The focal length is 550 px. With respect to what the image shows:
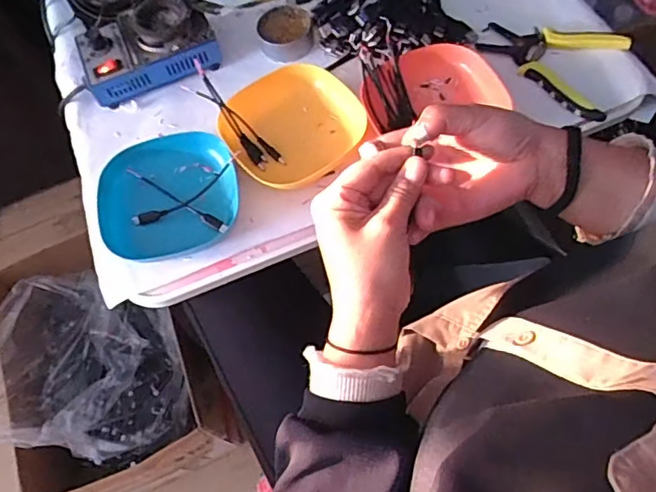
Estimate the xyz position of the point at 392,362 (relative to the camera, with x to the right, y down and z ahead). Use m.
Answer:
(0.044, 0.079, 0.372)

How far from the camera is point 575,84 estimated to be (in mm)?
576

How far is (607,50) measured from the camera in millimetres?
595

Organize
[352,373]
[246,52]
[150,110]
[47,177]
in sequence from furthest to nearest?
[47,177]
[246,52]
[150,110]
[352,373]

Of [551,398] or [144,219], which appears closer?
[551,398]

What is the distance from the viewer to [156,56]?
61.2cm

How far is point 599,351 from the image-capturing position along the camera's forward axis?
0.297 metres

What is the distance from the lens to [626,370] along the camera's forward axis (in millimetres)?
277

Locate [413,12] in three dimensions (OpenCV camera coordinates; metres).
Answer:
(0.105, -0.284, 0.672)

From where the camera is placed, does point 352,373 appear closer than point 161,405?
Yes

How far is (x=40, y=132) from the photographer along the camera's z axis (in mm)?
1019

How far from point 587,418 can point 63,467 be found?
0.746m

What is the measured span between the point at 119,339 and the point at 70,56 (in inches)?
15.05

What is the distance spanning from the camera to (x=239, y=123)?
1.899 feet

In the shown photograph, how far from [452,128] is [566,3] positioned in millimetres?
351

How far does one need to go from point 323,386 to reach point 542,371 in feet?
0.443

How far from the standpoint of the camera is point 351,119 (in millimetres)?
573

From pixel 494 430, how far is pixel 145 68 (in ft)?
1.743

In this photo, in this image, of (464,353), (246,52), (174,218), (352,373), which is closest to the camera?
(352,373)

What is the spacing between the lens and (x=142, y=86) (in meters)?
0.623

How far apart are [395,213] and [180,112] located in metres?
0.362

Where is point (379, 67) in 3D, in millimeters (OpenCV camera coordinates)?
(54, -188, 581)

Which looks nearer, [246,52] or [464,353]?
[464,353]
